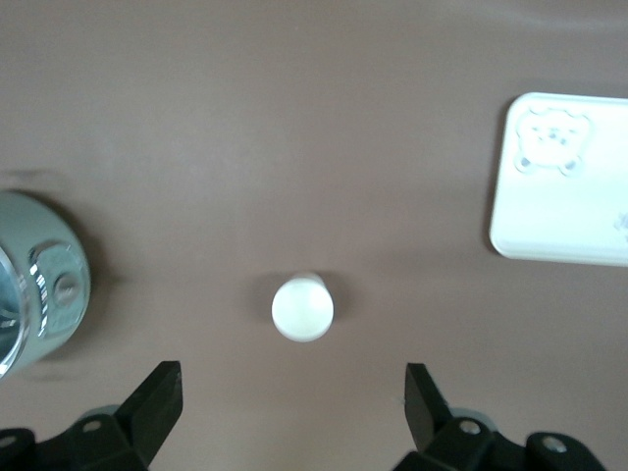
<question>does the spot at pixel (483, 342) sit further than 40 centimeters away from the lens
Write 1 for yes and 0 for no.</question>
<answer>1</answer>
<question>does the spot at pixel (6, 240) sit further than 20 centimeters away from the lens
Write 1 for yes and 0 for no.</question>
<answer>1</answer>
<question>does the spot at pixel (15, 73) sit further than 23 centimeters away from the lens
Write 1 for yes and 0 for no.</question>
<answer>1</answer>
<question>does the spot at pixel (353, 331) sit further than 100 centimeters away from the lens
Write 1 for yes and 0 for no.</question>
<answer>0</answer>
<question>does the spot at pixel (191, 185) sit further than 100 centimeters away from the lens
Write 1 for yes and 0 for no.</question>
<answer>0</answer>
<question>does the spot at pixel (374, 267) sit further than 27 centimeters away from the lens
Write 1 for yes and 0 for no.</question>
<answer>1</answer>
